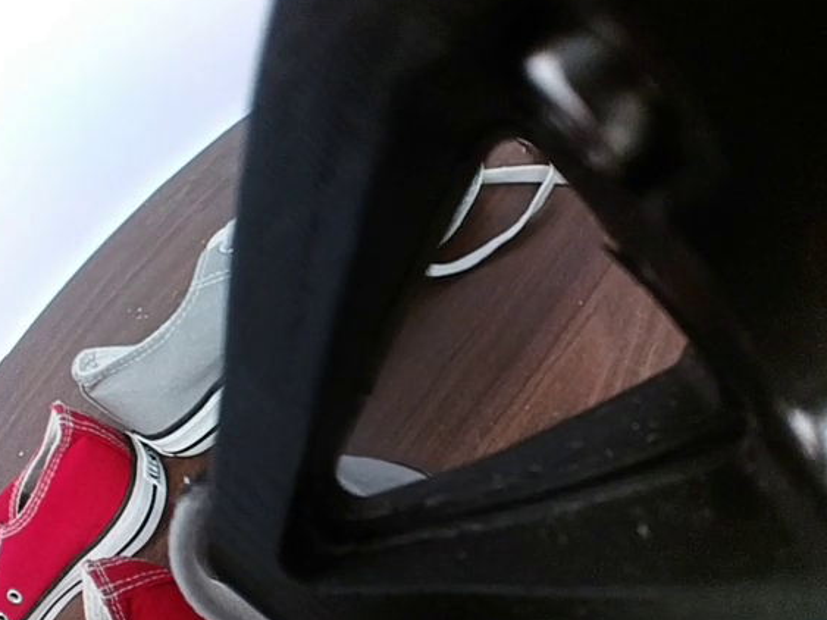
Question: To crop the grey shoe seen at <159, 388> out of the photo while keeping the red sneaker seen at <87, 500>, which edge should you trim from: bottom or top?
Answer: top

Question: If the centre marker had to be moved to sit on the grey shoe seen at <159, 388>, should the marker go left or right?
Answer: left

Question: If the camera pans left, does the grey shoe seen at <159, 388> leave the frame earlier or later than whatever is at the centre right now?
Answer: later

